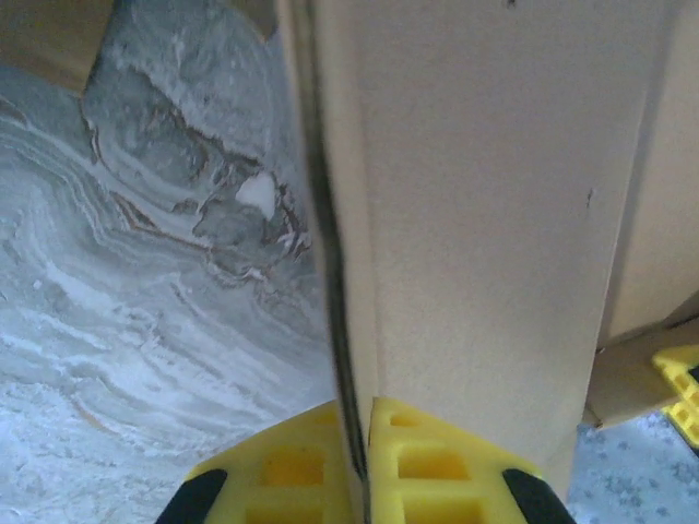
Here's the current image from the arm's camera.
How much farther the point at (671, 463) is than the point at (1, 192) from the camera: 45.1 centimeters.
Measured from the camera, the point at (51, 353) is 15.0 centimeters away.
In camera coordinates, the point at (37, 242) has a depth of 13.9 centimeters.
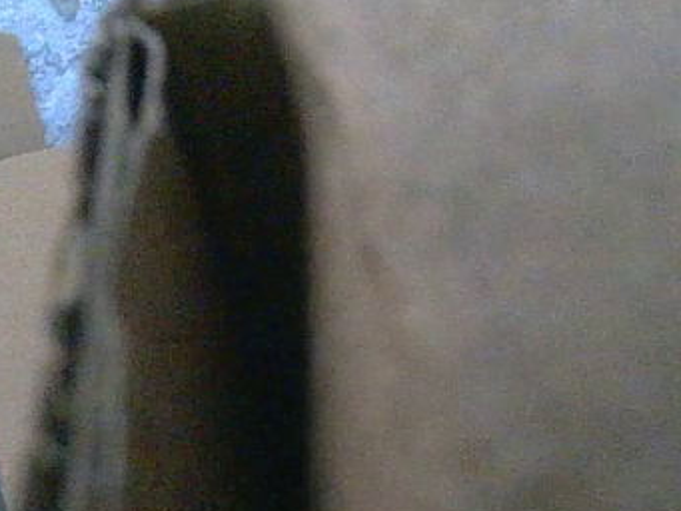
Measured from the camera, the point at (76, 102) is 27.1 centimeters away.
In camera coordinates, the point at (72, 48) has a depth of 27.3 centimeters.
